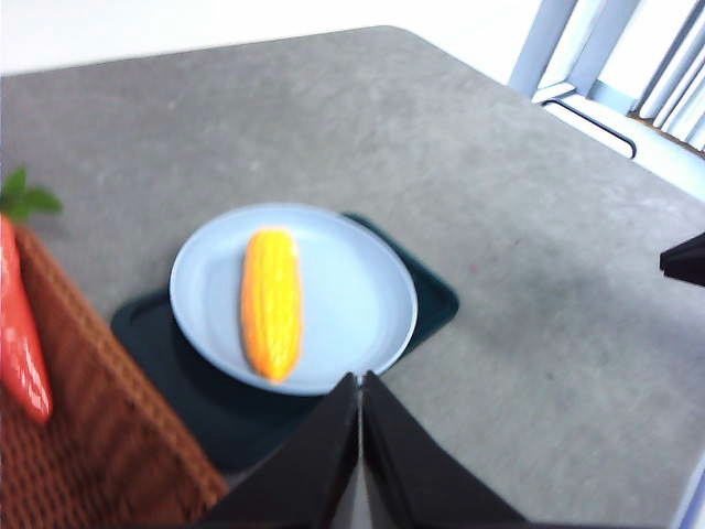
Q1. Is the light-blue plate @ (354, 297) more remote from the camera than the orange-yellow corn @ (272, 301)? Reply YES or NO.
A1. YES

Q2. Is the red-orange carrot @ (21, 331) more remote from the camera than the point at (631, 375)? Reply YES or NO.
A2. NO

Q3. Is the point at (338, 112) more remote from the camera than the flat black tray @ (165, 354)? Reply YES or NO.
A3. YES

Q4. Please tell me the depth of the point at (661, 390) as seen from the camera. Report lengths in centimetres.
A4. 47 cm

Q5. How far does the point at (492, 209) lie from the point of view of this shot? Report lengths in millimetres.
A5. 622 mm

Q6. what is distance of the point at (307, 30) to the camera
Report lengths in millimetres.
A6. 880 mm

